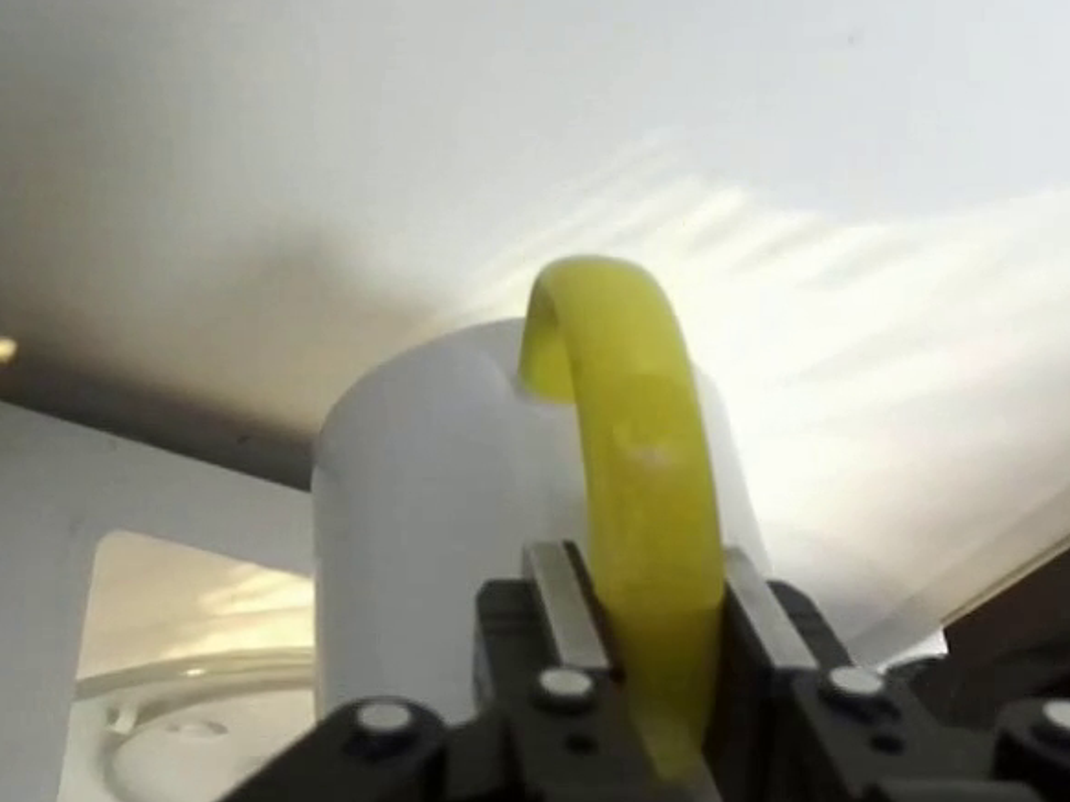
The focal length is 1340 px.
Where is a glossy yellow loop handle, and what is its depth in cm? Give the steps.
Position in the image: (606, 360)
Endpoints: (589, 529), (714, 487)
Size in the image = √((714 − 589)² + (529 − 487)²) = 132 px
Real size ≈ 1.6 cm
Depth = focal length × real size ÷ size in the image = 1340 × 1.6 ÷ 132 = 16.2 cm
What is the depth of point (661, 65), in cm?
26.0
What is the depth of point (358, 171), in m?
0.285
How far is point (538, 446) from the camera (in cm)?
20.2
